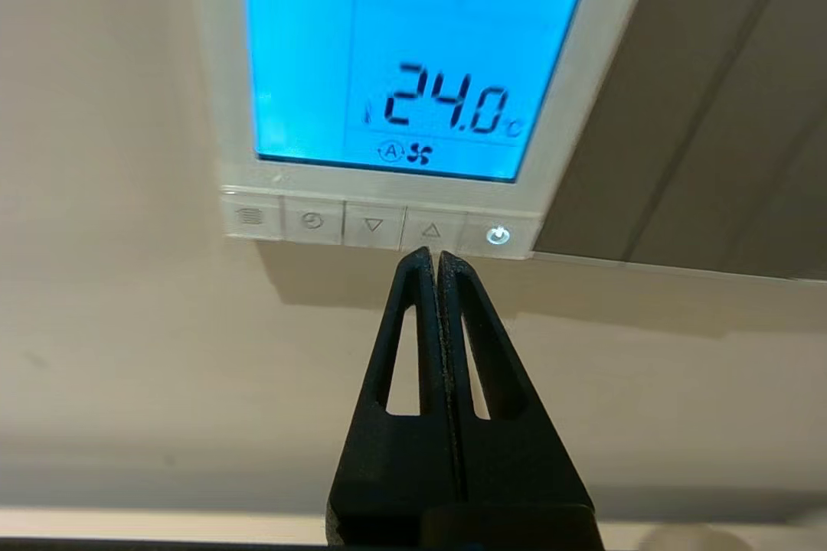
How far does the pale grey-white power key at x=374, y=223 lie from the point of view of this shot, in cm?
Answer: It's about 13.5 centimetres away.
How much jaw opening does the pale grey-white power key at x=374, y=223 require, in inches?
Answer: About 0.6 inches across.
